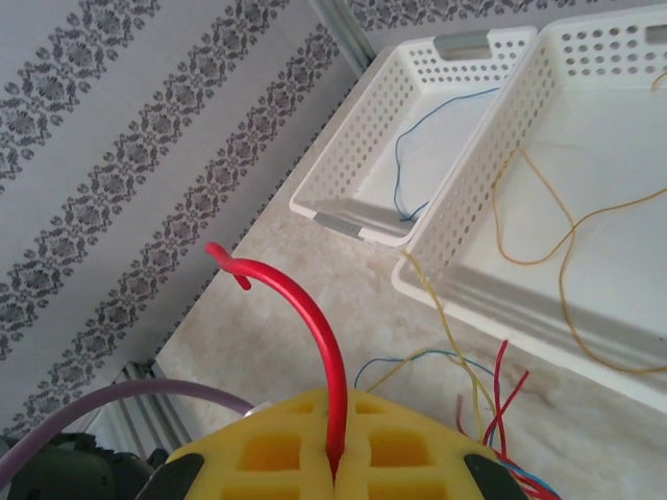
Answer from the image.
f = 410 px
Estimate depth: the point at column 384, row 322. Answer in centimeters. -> About 46.5cm.
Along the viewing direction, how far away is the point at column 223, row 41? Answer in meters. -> Around 0.657m.
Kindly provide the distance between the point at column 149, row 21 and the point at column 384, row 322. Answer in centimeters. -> Estimated: 53.9cm.
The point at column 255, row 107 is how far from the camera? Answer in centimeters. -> It's about 72.8cm away.
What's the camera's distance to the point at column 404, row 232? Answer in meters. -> Looks like 0.510m.
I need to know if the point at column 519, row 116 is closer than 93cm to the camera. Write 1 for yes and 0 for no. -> 1
